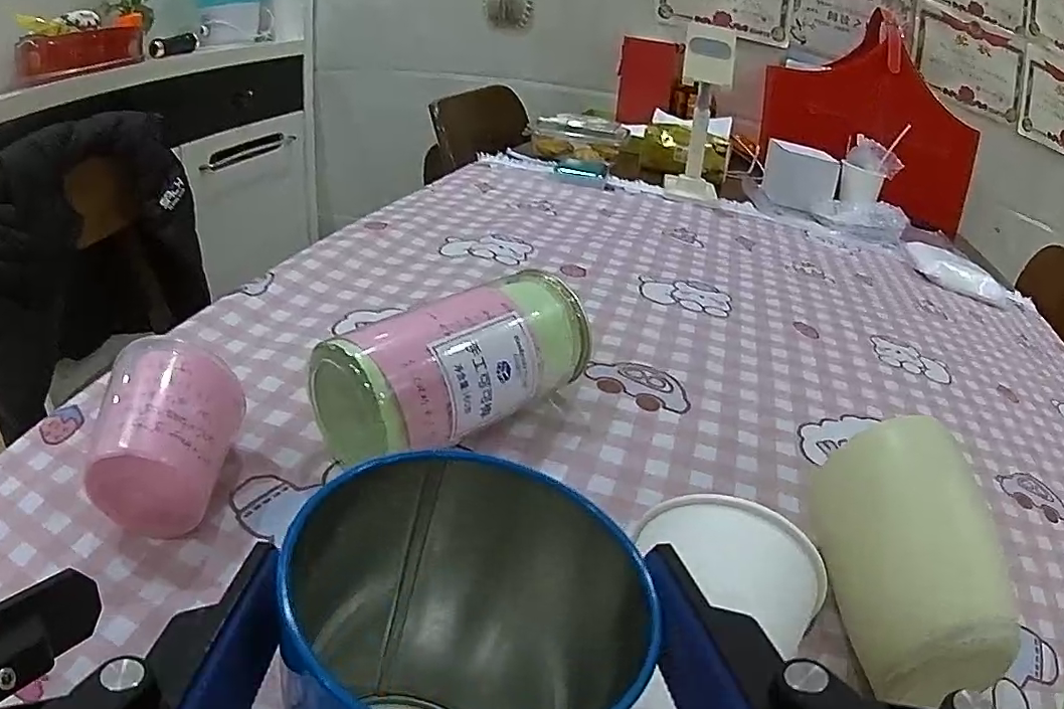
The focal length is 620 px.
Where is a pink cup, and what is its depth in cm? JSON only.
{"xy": [174, 408], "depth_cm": 23.6}
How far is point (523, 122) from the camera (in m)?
1.113
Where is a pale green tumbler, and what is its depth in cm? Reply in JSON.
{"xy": [901, 518], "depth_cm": 18.0}
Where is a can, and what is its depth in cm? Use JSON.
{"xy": [437, 372], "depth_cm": 26.2}
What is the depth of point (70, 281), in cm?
83.4
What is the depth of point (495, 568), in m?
0.131
